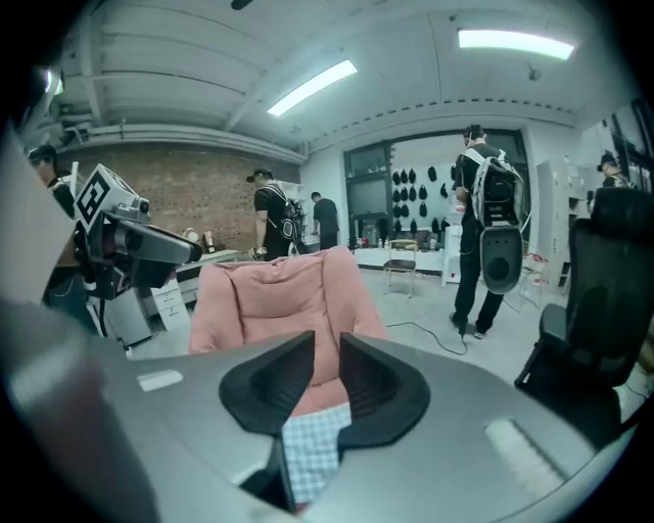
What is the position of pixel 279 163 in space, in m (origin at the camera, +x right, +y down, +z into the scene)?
(-1.109, -1.988, 2.954)

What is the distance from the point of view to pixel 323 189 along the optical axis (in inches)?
125.39

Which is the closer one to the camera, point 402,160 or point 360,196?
point 402,160

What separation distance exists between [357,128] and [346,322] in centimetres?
325.8

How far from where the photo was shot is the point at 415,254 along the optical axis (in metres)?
1.955

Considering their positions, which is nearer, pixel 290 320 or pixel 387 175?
pixel 290 320

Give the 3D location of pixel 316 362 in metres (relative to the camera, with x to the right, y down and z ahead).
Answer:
(-0.054, 0.392, 0.500)

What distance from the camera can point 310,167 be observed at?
10.604 feet

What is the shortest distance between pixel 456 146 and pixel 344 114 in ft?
6.619

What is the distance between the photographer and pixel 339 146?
9.193ft

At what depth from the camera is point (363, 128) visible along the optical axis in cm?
232.8

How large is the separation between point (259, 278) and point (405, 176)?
9.958ft

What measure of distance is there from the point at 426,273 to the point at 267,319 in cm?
271.8

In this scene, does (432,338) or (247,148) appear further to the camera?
(247,148)

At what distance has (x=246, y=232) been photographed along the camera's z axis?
2572 mm

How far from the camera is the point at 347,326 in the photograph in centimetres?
51.8

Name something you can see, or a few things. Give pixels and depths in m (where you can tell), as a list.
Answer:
- pink cushion (277, 297): 0.564 m
- cloth (312, 450)

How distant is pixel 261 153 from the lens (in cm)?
249.5
